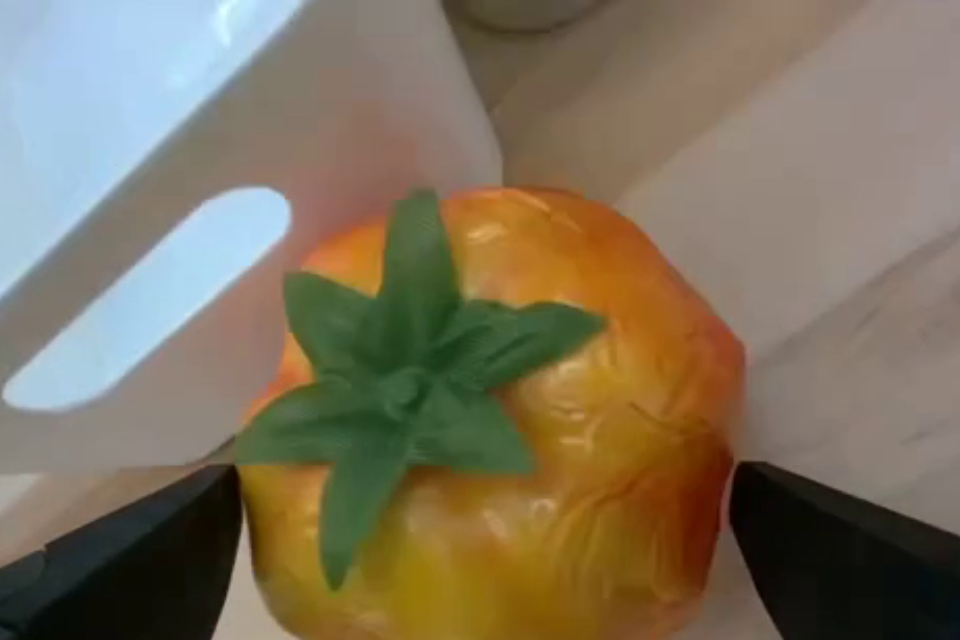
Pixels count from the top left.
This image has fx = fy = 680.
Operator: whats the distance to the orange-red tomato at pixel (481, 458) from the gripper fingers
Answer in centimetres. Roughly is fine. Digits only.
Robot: 3
